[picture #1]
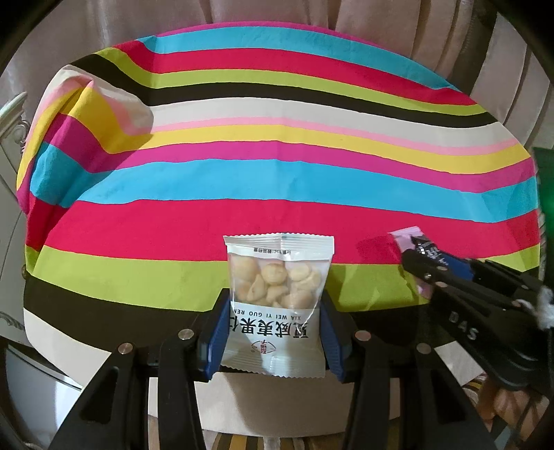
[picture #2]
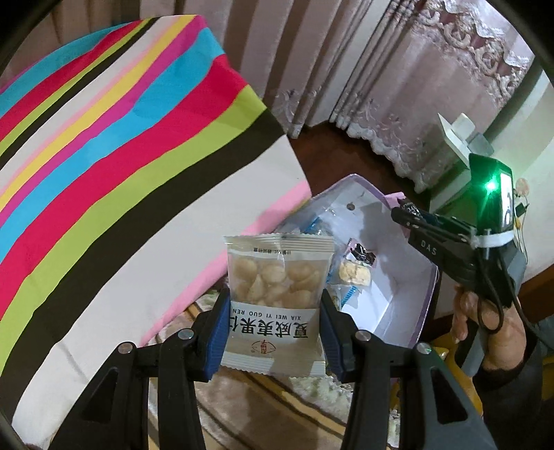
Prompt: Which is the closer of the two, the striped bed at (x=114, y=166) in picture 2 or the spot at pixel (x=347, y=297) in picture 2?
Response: The striped bed at (x=114, y=166) in picture 2.

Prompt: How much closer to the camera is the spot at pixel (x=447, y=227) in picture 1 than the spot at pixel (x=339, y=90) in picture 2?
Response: 105.3 centimeters.

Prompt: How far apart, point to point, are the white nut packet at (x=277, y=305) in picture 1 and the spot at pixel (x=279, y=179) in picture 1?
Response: Approximately 13.9 centimeters.

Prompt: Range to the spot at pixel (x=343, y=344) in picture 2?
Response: Approximately 7.1 centimeters.

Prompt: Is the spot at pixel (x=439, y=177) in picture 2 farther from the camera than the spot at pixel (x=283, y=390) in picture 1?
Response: Yes.

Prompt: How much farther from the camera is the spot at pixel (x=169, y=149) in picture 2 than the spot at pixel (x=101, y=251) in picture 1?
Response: 8.9 centimeters.

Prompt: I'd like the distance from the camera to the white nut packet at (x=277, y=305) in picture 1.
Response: Approximately 10.6 centimeters.

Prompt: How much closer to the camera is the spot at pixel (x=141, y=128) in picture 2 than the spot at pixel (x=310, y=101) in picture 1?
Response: 9.0 centimeters.

